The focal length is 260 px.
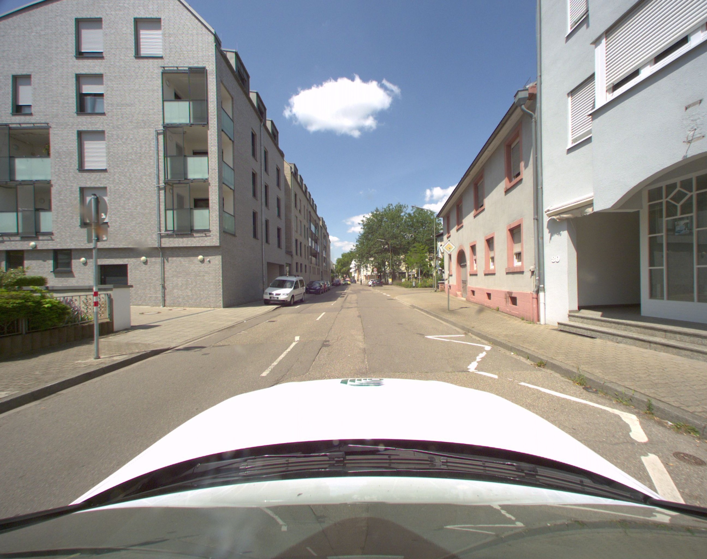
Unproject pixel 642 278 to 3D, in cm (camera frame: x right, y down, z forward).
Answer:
(754, 2, 702)

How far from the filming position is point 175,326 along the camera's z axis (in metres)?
8.91

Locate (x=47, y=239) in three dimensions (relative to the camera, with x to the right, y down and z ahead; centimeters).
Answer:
(-1622, -196, 1379)

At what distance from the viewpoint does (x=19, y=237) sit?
13618 mm

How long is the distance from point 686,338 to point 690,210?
8.34ft

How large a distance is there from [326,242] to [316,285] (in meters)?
41.3

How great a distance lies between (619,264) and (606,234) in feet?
3.02

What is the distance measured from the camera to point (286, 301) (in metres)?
16.0

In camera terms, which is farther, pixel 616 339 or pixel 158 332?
pixel 158 332

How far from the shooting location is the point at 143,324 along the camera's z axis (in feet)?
30.4

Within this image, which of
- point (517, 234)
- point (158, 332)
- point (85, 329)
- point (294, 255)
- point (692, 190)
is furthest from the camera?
point (294, 255)

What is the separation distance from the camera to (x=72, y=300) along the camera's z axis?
23.2 ft

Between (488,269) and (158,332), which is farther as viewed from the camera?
(488,269)

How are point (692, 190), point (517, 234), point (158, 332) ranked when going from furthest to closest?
point (517, 234) → point (158, 332) → point (692, 190)

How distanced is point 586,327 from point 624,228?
3865 millimetres

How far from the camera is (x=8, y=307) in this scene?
211 inches

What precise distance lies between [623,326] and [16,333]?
12.8 m

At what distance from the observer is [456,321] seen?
868 cm

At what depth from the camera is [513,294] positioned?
9.20m

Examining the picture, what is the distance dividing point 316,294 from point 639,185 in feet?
88.0

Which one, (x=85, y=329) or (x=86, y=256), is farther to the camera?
(x=86, y=256)

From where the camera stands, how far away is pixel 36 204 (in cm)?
1553

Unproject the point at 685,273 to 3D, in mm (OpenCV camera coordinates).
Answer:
(6556, -85, 5304)
